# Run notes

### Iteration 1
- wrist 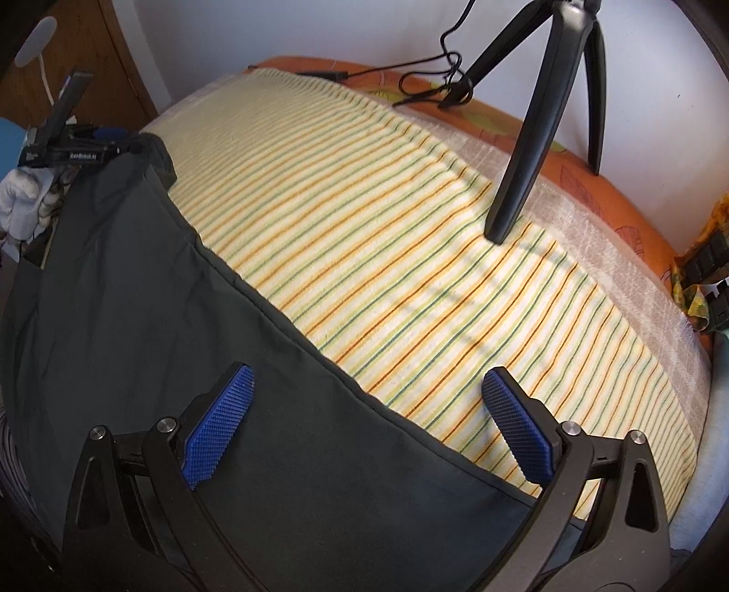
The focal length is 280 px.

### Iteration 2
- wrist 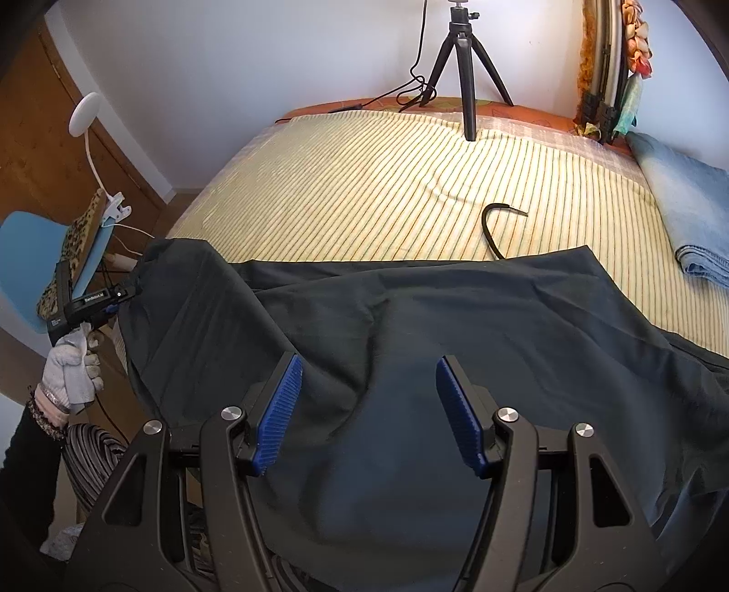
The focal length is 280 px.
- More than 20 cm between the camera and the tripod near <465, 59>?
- yes
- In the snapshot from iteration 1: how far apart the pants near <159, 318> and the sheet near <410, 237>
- around 14.3 cm
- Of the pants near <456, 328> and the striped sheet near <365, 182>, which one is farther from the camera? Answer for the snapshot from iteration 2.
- the striped sheet
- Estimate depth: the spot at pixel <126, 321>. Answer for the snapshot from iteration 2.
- around 30.4 cm
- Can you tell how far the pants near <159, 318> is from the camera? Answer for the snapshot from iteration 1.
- around 12.4 cm
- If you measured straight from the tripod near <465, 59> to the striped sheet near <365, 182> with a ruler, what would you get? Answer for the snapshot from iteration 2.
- around 23.0 cm
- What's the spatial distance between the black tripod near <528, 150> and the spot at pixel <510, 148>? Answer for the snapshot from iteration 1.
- around 8.7 cm
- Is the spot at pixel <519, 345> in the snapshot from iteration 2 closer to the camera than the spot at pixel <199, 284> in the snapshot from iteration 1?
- no
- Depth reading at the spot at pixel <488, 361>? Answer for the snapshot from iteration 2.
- around 17.5 cm
